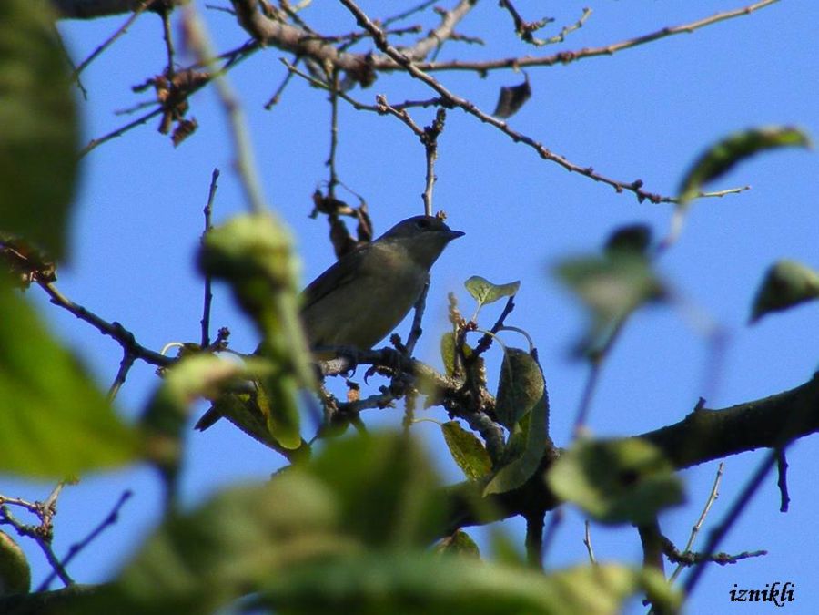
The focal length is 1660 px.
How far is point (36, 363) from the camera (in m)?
0.263
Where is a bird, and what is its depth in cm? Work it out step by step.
Location: (369, 289)
Opposite edges: (199, 429), (445, 223)
Span in pixels = sqrt((445 - 199)^2 + (429 - 223)^2) = 321 px
Real span ≈ 12.8 cm
Depth = focal length * real span / span in pixels = 1660 * 12.8 / 321 = 66.2 cm
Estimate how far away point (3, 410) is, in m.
0.265
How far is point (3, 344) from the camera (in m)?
0.264
